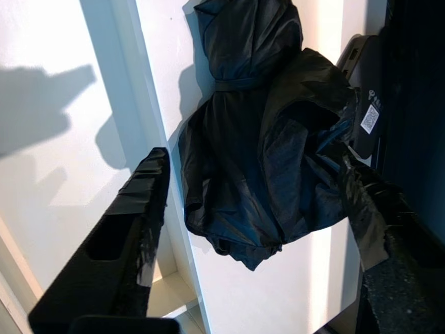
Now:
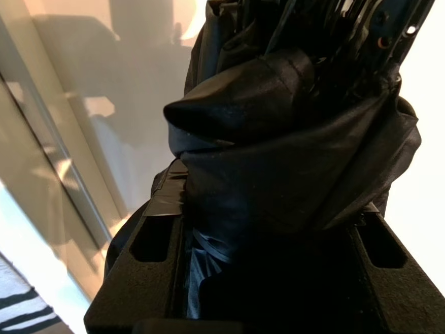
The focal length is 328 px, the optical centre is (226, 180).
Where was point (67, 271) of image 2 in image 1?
out of view
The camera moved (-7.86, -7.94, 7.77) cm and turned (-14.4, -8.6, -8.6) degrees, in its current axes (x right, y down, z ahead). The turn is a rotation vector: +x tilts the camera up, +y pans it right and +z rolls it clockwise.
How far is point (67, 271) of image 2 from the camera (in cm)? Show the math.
In image 1: out of view, so can't triangulate
Depth by eye ≈ 16.8 cm
